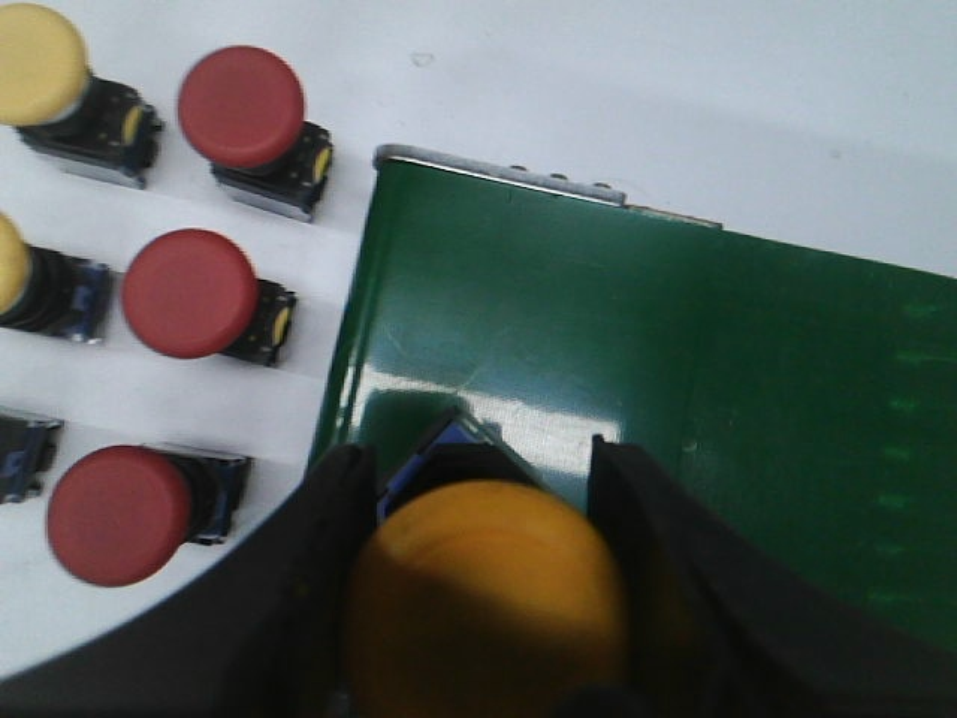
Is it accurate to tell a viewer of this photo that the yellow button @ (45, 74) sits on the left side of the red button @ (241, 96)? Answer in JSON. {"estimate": "yes"}
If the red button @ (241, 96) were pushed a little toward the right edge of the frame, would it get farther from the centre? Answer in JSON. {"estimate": "no"}
